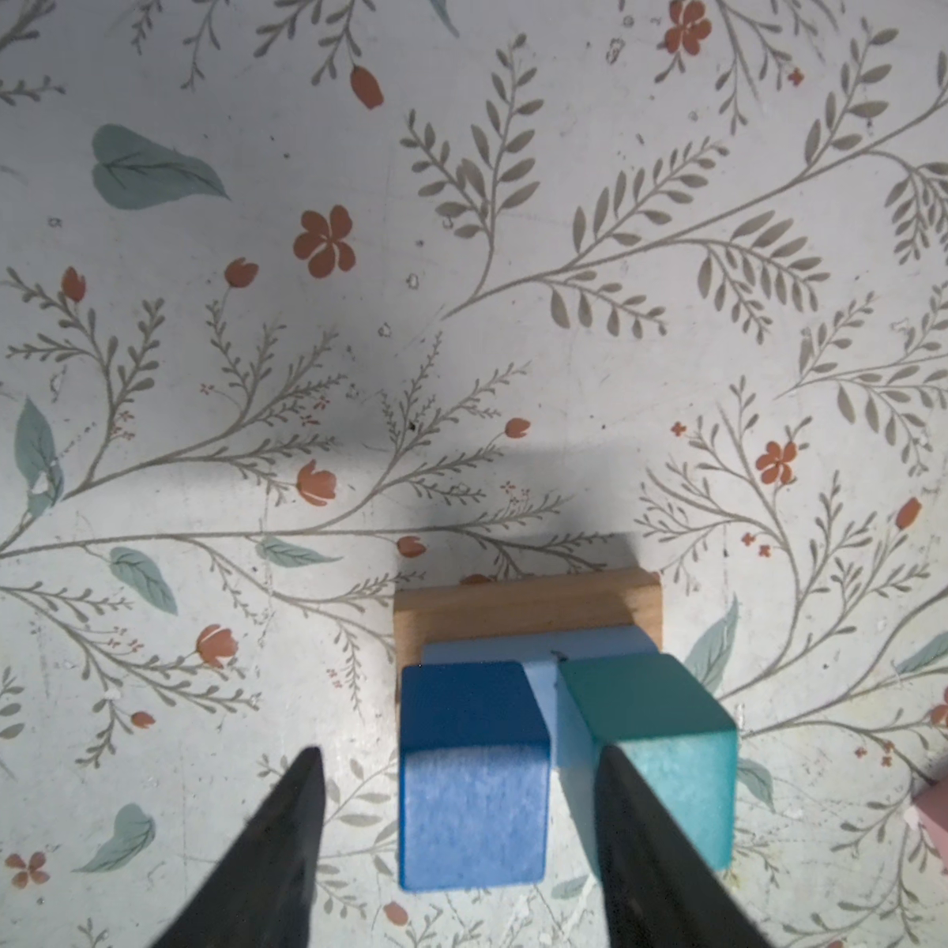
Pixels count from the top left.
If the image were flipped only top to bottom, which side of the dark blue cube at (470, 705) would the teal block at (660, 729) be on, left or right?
Right.

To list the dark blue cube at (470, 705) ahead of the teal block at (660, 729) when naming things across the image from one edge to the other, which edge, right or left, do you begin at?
Left.

